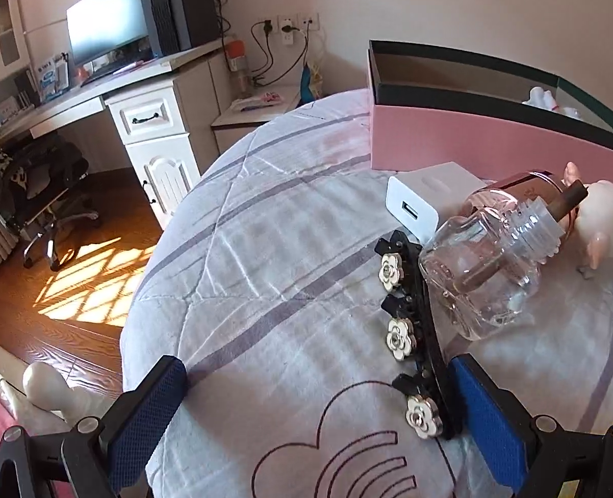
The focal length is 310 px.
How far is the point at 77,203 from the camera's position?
5.097ft

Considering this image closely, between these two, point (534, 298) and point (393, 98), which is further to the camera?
point (393, 98)

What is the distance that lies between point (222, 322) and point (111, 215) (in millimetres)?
1761

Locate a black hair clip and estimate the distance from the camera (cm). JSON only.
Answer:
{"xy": [415, 335], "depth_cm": 10.4}

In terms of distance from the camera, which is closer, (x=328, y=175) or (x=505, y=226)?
(x=505, y=226)

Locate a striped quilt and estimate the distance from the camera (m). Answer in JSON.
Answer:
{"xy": [270, 248], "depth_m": 0.152}

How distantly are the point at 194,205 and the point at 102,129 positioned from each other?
1.992 m

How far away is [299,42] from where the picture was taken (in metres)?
1.122

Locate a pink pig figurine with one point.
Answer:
(601,217)

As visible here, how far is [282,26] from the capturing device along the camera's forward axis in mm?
1087

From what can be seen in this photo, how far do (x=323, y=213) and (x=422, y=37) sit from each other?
1.304 meters

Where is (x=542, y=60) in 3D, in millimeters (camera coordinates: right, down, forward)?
(1049, -875, 917)

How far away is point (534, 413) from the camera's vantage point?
0.264 feet

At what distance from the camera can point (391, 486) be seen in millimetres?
73

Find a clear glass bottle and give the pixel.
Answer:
[484,263]

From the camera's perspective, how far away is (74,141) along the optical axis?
1632mm

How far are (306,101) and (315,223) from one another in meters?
1.141

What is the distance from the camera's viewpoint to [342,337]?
114 millimetres

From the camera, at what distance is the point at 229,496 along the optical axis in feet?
0.246

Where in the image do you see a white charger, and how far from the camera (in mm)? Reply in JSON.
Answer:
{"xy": [428, 197], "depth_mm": 144}

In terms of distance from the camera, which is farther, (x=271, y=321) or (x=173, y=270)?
(x=173, y=270)

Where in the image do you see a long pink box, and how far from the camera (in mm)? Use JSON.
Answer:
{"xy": [499, 141], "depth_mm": 170}

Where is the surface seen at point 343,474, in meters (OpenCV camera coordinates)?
(0.011, 0.069, 0.078)
